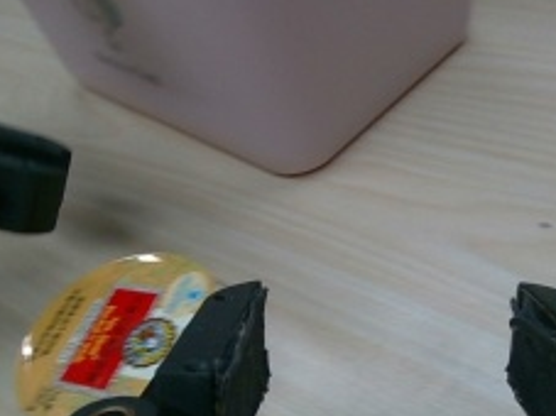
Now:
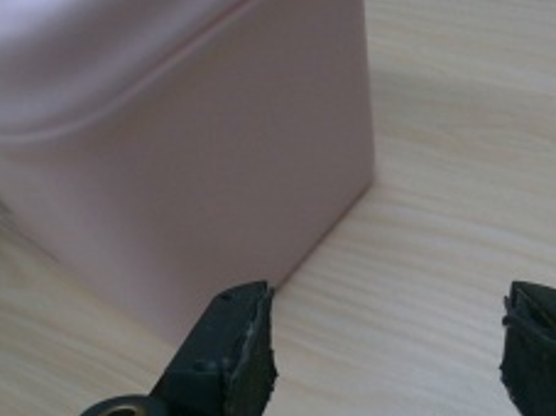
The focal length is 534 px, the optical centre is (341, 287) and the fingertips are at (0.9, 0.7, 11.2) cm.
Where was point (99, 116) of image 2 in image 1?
out of view
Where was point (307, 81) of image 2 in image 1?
out of view
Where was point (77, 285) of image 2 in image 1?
[171, 132]
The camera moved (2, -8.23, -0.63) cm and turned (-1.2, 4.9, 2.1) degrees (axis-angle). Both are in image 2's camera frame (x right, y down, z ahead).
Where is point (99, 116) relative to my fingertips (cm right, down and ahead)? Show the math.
Same point in image 1: out of view, so can't triangulate
Depth by eye ≈ 14.2 cm
Right of the camera = (x - centre x) * depth / focal length = (99 - 341) * 14.2 / 534 = -6.4 cm
Down from the camera = (y - centre y) * depth / focal length = (116 - 287) * 14.2 / 534 = -4.5 cm
From the fingertips = (right, down, depth) - fingertips = (-6.4, -4.5, 14.2) - (0.9, 0.7, 11.2) = (-7.3, -5.2, 3.0) cm
Between the fingers? no
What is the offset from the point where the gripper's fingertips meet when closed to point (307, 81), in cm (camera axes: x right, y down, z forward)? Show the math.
Same point in image 1: out of view, so can't triangulate
Depth by eye ≈ 20.7 cm
Right of the camera = (x - centre x) * depth / focal length = (307 - 341) * 20.7 / 534 = -1.3 cm
Down from the camera = (y - centre y) * depth / focal length = (81 - 287) * 20.7 / 534 = -8.0 cm
From the fingertips = (right, down, depth) - fingertips = (-1.3, -8.0, 20.7) - (0.9, 0.7, 11.2) = (-2.2, -8.7, 9.5) cm
Between the fingers? no
